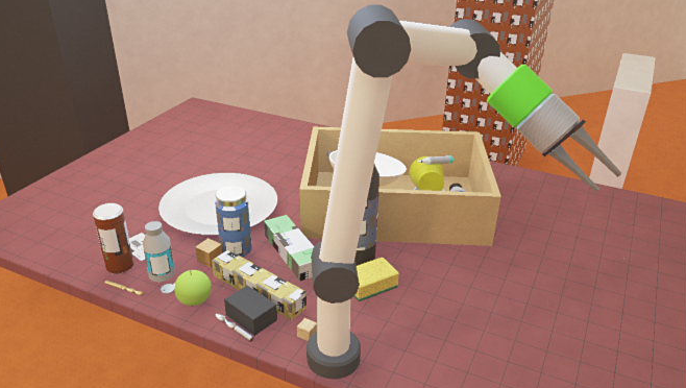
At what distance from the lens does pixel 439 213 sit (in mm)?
1227

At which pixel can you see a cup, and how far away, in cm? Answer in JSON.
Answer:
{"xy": [426, 175], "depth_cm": 132.3}

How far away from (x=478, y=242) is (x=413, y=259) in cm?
14.8

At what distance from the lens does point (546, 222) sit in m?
1.341

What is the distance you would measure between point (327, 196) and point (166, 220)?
0.361m

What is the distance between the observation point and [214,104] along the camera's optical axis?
74.40 inches

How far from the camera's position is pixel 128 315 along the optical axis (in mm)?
1090

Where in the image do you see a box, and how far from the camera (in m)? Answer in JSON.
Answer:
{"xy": [290, 245], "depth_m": 1.185}

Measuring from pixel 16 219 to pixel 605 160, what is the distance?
3.896 ft

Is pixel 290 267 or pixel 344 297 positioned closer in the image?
pixel 344 297

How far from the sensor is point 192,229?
4.157 ft

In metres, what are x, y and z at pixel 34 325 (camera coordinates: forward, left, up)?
(2.306, 1.193, -0.511)

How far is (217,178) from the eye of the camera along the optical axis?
1460 mm

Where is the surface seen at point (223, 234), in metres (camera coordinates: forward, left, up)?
(1.177, 0.234, -0.079)

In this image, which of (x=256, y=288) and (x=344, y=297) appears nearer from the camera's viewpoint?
(x=344, y=297)

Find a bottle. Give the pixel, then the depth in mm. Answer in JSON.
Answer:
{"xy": [157, 252], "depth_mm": 1109}

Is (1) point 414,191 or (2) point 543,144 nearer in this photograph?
(2) point 543,144

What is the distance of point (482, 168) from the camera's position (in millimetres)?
1334

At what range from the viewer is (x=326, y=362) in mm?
928

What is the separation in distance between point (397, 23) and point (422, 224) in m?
0.629
